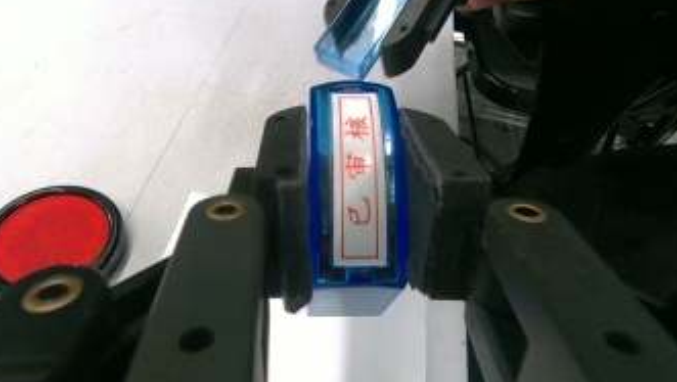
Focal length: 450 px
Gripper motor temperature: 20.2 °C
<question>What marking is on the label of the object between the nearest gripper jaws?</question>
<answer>Red Chinese characters in a red border</answer>
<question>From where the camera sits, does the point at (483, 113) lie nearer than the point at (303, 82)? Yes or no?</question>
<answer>No.</answer>
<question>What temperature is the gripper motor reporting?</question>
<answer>20.2 °C</answer>
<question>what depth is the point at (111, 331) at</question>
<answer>0.064 m.</answer>
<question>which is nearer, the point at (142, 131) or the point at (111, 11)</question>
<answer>The point at (142, 131).</answer>
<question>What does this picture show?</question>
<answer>A black gripper holds a blue stamp with a red-lettered label above a white surface, with a red ink pad nearby.</answer>
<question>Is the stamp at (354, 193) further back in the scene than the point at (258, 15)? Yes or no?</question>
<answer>No.</answer>
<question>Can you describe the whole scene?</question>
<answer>Two black gripper jaws hold a blue stamp over a sheet of white paper on a pale tabletop. A round red ink pad in a black case sits on the left, and another black gripper at the top holds a clear blue plastic piece. The area on the right beyond the table is dark and cluttered.</answer>
